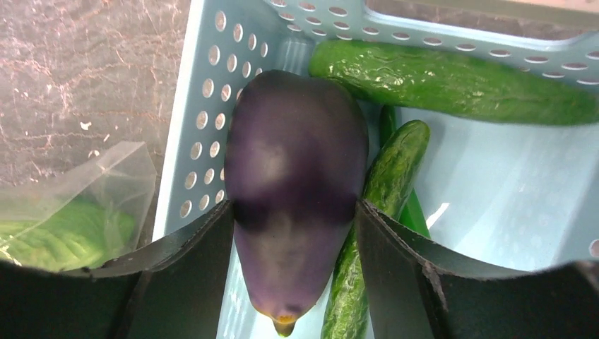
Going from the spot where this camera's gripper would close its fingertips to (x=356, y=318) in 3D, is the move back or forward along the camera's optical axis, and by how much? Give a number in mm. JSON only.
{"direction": "forward", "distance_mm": 24}

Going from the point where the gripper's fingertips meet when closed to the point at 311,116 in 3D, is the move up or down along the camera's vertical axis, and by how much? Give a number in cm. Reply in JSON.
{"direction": "up", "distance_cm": 4.1}

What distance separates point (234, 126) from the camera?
15.0 cm

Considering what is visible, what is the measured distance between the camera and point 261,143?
0.445 ft

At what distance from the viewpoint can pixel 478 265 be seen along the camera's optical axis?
71mm

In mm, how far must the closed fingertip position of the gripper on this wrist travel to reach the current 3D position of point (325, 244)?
25

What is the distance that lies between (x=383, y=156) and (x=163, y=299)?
13.1cm

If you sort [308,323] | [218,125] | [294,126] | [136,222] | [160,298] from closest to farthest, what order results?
[160,298] → [294,126] → [218,125] → [308,323] → [136,222]

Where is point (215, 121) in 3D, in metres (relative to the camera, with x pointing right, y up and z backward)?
(-0.041, 0.024, -0.150)

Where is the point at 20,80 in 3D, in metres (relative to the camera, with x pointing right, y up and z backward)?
(-0.234, 0.076, -0.256)

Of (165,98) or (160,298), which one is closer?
(160,298)

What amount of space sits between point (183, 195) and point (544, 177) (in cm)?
19.7

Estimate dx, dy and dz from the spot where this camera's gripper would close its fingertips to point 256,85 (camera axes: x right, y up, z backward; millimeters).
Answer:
(-19, 59, -1)

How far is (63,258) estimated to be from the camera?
0.175m

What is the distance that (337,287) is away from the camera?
0.572 ft

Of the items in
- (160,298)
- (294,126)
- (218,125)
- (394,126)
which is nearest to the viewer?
(160,298)

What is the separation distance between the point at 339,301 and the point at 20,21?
1.073ft

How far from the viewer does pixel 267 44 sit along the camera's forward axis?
0.175 metres

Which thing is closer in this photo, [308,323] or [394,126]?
[394,126]

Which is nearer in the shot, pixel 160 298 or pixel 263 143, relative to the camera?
pixel 160 298

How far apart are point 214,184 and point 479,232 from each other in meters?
0.160

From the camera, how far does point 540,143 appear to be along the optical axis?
17.1cm

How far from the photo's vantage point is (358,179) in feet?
0.501

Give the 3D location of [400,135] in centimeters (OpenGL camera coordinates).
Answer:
(5.6, 1.9, -16.5)

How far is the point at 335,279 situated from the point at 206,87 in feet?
0.409

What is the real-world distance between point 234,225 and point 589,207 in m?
0.194

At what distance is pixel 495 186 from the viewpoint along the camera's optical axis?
179mm
